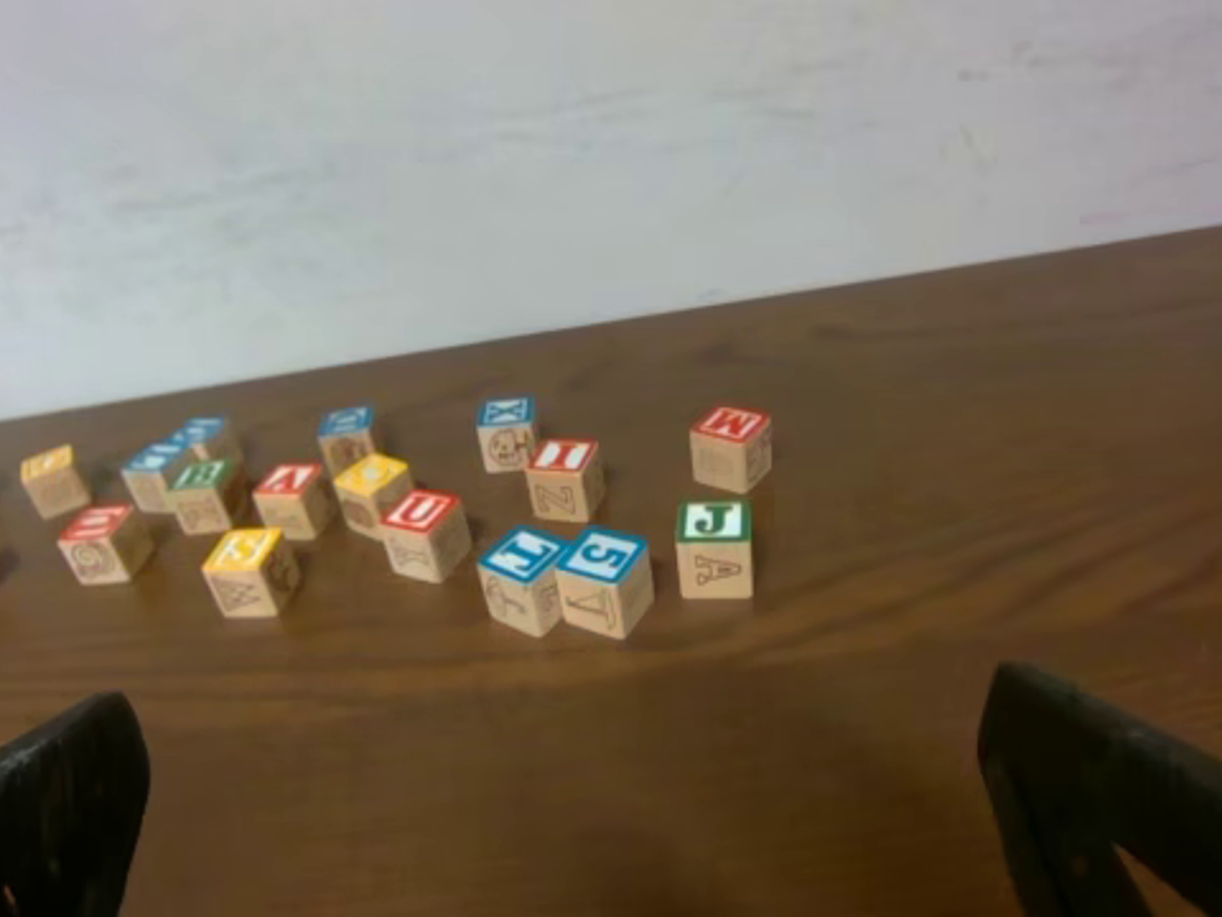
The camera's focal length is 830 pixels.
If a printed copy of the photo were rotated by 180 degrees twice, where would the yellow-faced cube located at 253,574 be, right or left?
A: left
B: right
A
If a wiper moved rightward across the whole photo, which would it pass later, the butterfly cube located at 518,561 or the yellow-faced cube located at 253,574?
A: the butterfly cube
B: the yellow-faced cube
A
